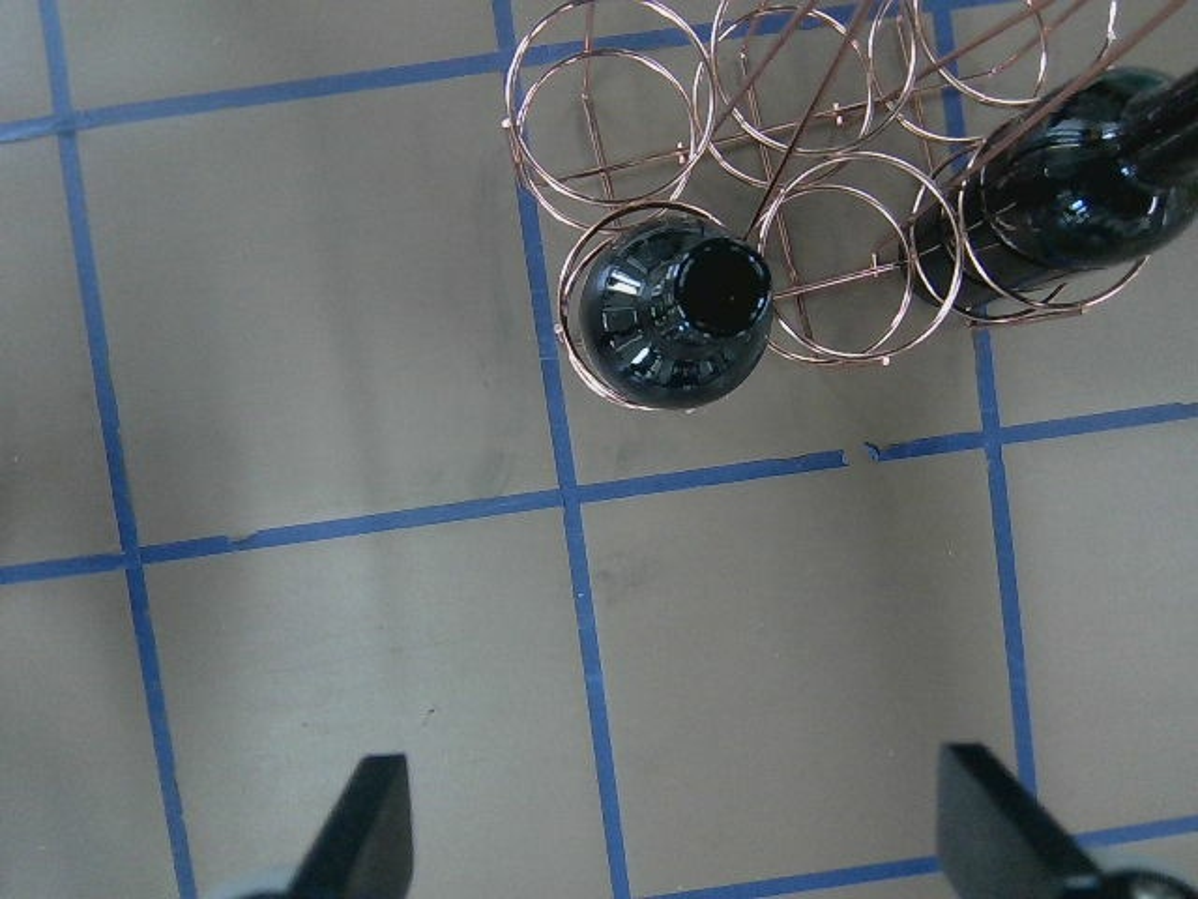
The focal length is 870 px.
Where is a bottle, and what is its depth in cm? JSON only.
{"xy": [676, 317], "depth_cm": 22.9}
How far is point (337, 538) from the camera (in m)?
0.482
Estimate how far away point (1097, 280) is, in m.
0.479
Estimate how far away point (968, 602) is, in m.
0.490
